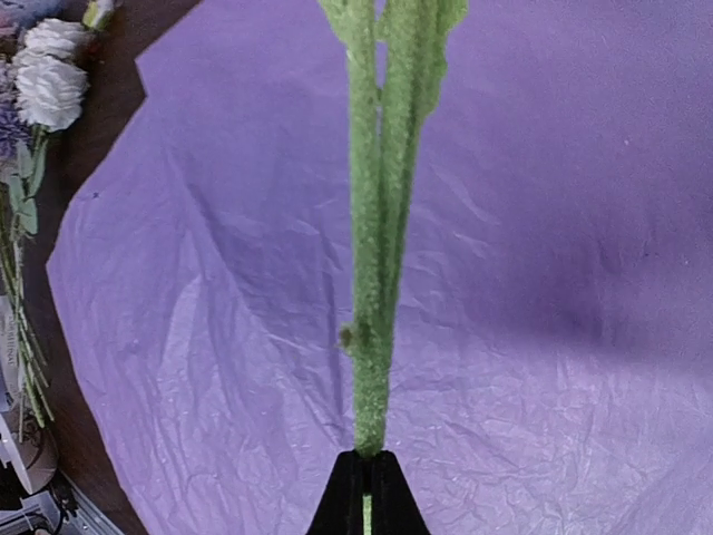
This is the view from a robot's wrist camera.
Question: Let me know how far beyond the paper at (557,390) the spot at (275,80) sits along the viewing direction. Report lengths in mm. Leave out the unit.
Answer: 39

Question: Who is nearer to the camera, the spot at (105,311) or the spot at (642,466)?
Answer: spot at (642,466)

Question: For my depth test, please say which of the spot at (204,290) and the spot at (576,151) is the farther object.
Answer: spot at (204,290)

